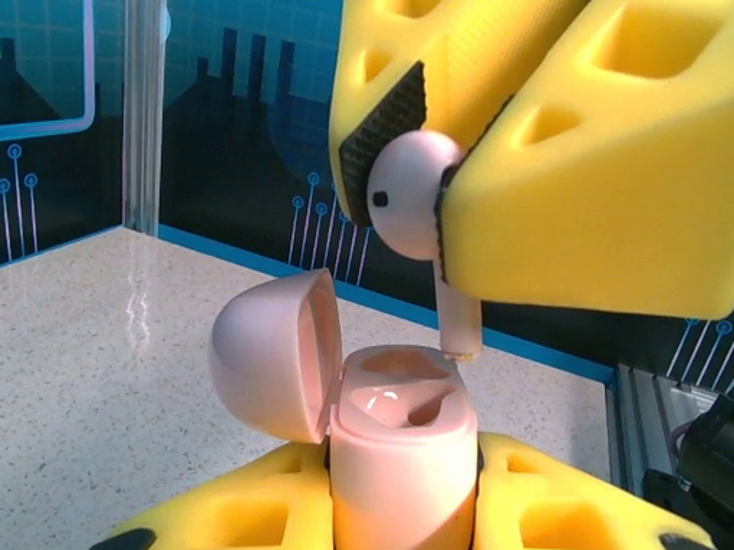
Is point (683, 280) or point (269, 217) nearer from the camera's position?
point (683, 280)

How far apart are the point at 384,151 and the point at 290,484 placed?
45mm

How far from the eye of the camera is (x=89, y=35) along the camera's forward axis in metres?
0.72

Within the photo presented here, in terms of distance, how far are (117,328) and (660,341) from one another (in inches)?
24.88

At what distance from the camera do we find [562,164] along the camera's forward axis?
0.177ft

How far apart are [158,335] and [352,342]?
20.8 centimetres

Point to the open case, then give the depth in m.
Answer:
[400, 476], 0.069 m

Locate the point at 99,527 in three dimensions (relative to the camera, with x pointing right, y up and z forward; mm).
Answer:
(-177, -168, 381)

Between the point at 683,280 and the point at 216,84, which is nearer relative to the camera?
the point at 683,280

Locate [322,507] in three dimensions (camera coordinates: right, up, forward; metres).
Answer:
(-0.006, -0.029, 0.071)

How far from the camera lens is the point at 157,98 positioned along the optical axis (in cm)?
80.8

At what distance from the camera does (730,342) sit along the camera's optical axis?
64.6 cm

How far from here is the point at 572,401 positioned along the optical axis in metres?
0.61

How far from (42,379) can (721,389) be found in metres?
0.74

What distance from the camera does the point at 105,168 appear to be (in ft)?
2.66

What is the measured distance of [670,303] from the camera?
2.57 inches

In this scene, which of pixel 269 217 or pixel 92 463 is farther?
pixel 269 217

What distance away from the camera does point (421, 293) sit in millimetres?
774

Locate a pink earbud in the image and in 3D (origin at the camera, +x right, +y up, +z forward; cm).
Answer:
(405,196), at (0.5, 0.9, 6.6)
